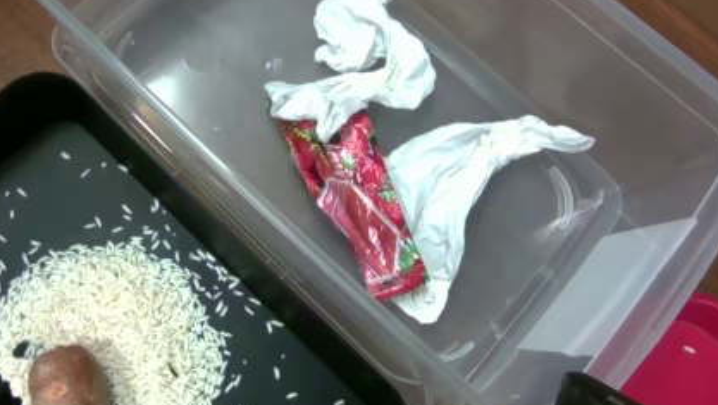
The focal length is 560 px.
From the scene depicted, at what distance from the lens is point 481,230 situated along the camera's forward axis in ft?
1.114

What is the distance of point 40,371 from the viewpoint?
241mm

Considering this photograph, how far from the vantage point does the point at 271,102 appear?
1.055 ft

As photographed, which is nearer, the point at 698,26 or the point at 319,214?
the point at 319,214

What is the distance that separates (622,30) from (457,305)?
0.161 m

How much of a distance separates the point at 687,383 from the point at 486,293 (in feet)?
0.405

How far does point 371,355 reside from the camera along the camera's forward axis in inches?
11.72

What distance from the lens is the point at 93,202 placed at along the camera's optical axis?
300 mm

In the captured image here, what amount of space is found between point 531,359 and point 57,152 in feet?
0.906

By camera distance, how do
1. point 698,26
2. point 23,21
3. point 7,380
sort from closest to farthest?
point 7,380, point 23,21, point 698,26

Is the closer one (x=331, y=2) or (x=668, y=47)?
(x=668, y=47)

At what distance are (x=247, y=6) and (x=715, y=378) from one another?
355 millimetres

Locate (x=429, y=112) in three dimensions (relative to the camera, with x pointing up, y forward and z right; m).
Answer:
(0.055, 0.355, 0.042)

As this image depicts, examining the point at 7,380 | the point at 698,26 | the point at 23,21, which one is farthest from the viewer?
the point at 698,26

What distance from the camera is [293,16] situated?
359mm

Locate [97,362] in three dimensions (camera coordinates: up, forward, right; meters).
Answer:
(-0.083, 0.272, -0.135)

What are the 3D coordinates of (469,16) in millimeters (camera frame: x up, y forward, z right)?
(111, 344, 64)

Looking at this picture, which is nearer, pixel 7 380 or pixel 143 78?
pixel 7 380

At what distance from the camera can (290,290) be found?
0.964 ft

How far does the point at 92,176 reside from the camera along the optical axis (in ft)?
0.997

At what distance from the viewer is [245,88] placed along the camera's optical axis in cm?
33.8

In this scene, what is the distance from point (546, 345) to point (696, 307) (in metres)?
0.124

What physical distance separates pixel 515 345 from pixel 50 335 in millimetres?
244
